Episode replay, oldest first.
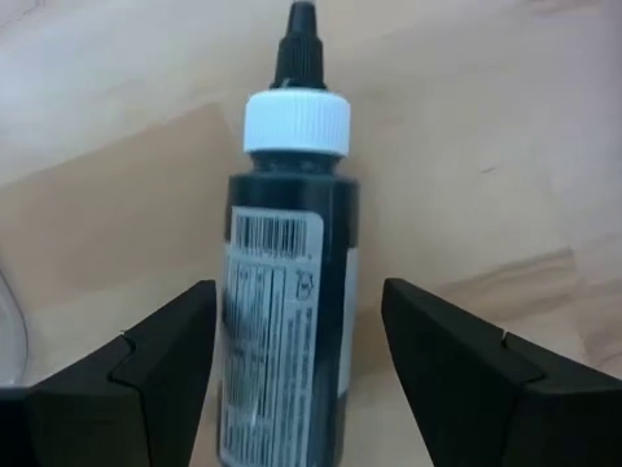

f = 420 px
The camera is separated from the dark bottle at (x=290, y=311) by 3.8 inches.
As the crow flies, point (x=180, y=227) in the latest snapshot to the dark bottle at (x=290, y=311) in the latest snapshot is 2.7 inches.
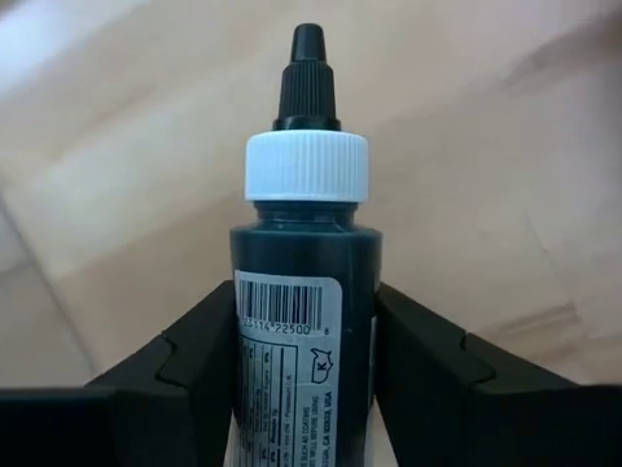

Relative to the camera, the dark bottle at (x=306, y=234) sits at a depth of 3.1 inches.
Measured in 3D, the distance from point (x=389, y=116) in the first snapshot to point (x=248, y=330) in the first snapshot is 3.5 inches.
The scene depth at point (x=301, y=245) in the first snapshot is 3.8 inches.
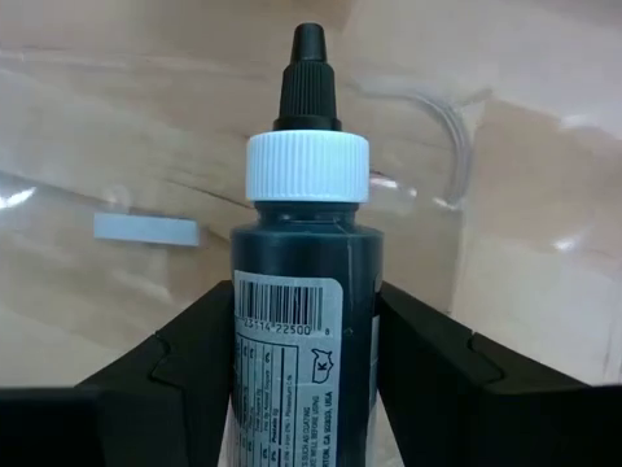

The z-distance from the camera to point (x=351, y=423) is 3.6 inches.
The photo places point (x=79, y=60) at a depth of 5.9 inches.
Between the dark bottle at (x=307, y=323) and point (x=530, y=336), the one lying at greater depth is point (x=530, y=336).
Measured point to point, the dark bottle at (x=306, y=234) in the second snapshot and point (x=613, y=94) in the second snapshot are 5.3 inches apart.
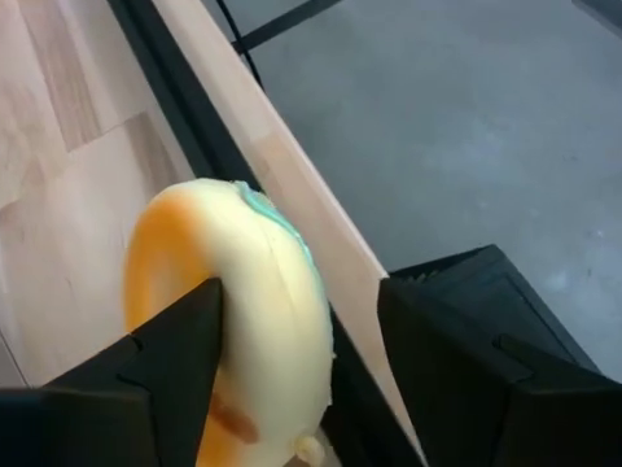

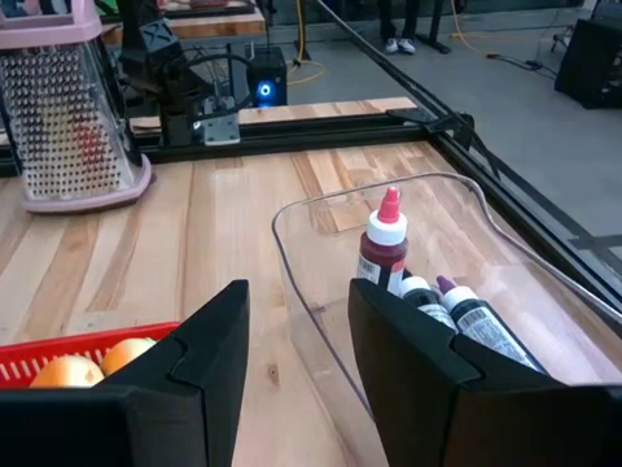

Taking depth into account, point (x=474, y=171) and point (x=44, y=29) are 19.8 inches apart.
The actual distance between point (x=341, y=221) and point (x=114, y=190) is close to 10.6 inches.
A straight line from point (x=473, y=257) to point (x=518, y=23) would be 205.9 inches long.
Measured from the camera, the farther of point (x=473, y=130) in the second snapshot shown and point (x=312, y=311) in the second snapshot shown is point (x=473, y=130) in the second snapshot shown.
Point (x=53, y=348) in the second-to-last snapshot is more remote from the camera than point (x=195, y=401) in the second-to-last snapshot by 3.1 inches.
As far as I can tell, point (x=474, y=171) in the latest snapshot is 21.5 inches from the camera.
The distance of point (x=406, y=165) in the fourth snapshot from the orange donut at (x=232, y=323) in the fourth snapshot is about 40.7 inches.
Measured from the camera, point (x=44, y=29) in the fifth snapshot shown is 15.0 inches away.
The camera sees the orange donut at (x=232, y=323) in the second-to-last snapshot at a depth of 3.8 inches.
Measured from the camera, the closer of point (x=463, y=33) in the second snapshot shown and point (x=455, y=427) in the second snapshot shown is point (x=455, y=427) in the second snapshot shown.
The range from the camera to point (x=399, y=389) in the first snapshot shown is 5.9 inches.
